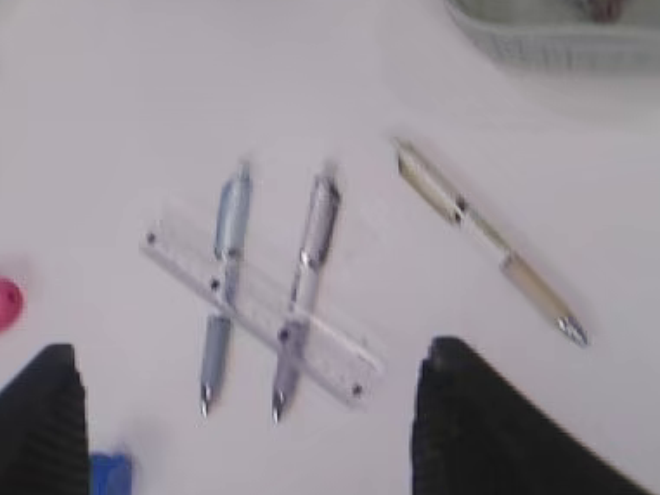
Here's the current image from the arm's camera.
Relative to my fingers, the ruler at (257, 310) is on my right.
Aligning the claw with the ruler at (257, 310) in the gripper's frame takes 1.2cm right and 18.7cm down.
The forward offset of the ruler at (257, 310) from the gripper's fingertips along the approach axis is 30.6cm.
